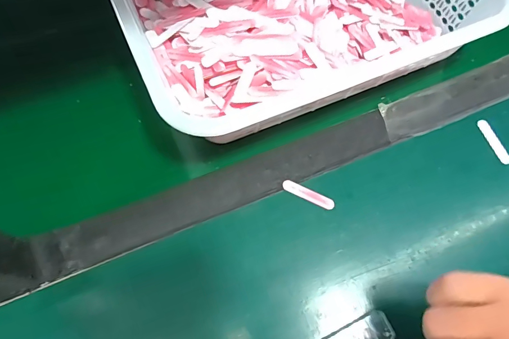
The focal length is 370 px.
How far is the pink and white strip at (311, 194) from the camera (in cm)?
34.3
